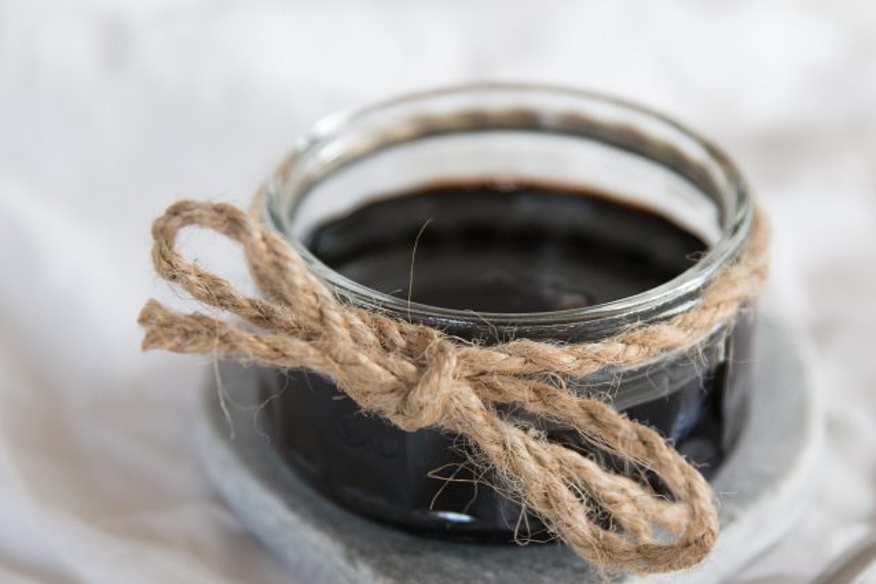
Input: Which object, the jar lid-less opening located at x=516, y=158 or point x=614, y=360, has more distance to the camera?
Output: jar lid-less opening located at x=516, y=158
Input: Which object, point x=598, y=228 or the jute twine located at x=475, y=388, has more distance to the camera?
Output: point x=598, y=228
Input: Which object, point x=549, y=144 or point x=677, y=518, has more distance to the camera?
Output: point x=549, y=144
Input: Any idea how far the jar lid-less opening located at x=516, y=158 is from the jute twine located at x=475, y=388 in centimeters? Just the number.
Output: 8.9
Input: Estimate how far point x=677, y=518 lies from point x=614, y=360 in the physical scene. Measure in centimeters. Just the number.
Output: 2.5
